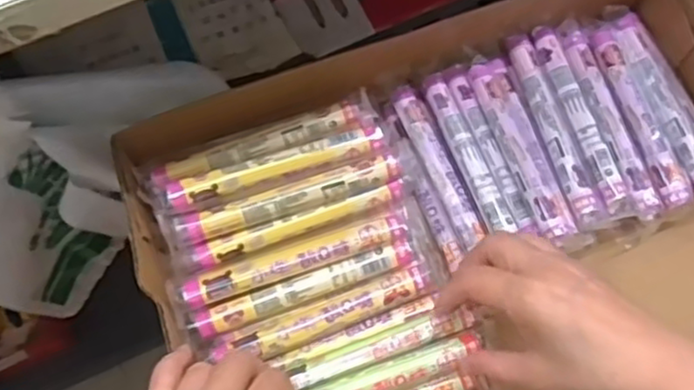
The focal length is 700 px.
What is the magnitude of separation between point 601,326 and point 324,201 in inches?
7.42

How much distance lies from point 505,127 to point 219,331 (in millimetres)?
233

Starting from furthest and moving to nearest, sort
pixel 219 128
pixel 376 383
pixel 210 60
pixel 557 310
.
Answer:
pixel 210 60, pixel 219 128, pixel 376 383, pixel 557 310

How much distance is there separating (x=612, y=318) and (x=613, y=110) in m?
0.190

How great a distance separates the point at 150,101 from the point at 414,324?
279mm

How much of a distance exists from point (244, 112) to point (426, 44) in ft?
0.454

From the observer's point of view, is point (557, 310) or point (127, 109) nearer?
point (557, 310)

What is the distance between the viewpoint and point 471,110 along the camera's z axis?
0.496 metres

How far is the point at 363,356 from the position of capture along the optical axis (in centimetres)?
43.8

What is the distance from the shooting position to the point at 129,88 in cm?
54.7

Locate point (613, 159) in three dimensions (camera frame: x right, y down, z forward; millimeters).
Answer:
(183, -24, 472)

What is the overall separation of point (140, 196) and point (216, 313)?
8.8 cm

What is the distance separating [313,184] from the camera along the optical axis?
0.452 m

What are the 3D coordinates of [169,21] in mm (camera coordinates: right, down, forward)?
(-162, -160, 652)

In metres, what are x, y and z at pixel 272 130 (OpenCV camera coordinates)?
(-0.049, -0.044, 0.475)

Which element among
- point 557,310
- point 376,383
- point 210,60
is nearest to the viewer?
point 557,310

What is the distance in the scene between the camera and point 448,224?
47.7 centimetres

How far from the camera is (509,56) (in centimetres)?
51.4

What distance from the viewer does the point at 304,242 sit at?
468 mm

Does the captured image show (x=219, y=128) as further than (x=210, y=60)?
No

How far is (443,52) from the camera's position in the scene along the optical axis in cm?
50.8

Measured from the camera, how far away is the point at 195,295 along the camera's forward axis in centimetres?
43.3
